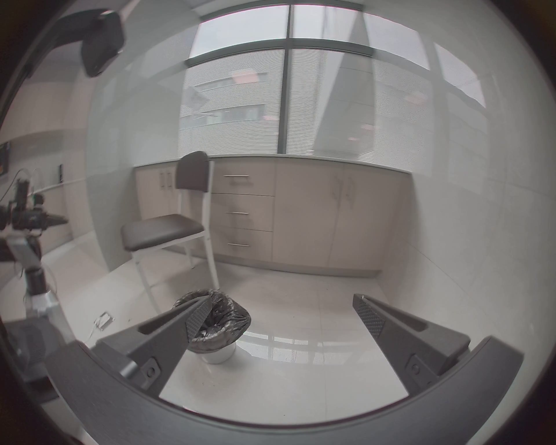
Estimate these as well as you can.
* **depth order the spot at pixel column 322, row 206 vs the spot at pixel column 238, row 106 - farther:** the spot at pixel column 238, row 106
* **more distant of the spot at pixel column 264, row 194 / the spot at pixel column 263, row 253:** the spot at pixel column 263, row 253
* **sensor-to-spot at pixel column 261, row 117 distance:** 46.0 in
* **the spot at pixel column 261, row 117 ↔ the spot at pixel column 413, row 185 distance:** 50.3 in
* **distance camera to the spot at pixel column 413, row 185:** 25.3 in
